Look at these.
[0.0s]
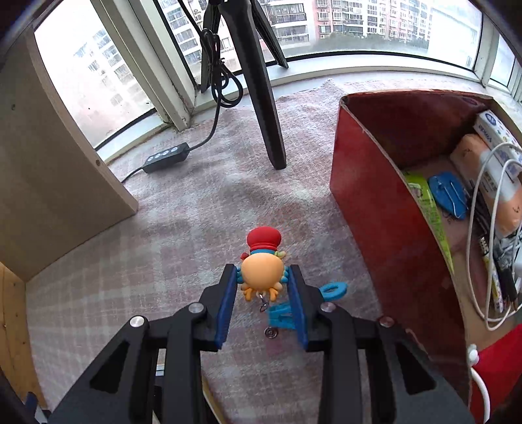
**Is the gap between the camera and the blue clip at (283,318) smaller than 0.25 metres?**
Yes.

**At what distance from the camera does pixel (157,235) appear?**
0.179 metres.

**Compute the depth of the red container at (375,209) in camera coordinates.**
0.090 metres.

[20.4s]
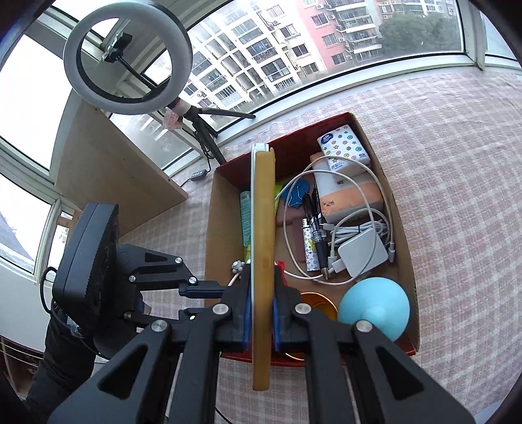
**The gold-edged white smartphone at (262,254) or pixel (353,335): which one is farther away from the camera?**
The gold-edged white smartphone at (262,254).

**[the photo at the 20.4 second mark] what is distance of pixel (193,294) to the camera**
0.172 metres.

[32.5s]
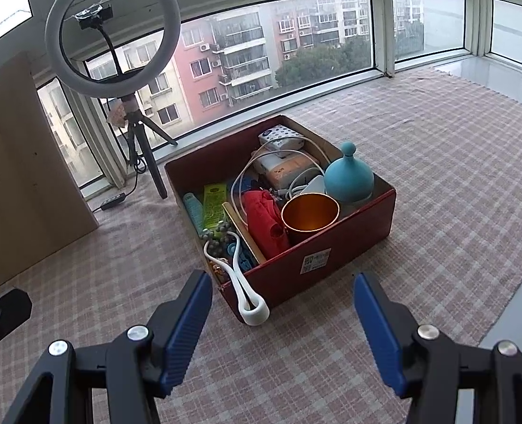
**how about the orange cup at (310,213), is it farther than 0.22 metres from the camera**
Yes.

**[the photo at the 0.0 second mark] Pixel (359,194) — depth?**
0.104 metres.

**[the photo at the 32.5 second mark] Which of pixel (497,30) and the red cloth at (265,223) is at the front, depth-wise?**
The red cloth at (265,223).

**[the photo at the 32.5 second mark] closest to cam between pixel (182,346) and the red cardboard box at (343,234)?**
Pixel (182,346).

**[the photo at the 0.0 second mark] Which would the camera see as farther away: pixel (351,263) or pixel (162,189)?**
Pixel (162,189).

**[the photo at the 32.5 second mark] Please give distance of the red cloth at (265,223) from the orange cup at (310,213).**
0.090 metres.

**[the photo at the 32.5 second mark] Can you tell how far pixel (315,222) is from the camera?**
0.389 metres.

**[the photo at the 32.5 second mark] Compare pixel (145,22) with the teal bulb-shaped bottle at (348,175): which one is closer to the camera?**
The teal bulb-shaped bottle at (348,175).

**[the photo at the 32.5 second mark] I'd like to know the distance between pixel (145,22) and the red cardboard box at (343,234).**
0.552 metres.

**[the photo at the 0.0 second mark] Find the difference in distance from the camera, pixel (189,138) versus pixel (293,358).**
0.119 metres.

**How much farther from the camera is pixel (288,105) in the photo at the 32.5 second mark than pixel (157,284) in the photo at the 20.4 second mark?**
0.602 metres.

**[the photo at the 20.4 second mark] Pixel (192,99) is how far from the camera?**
0.435 metres.

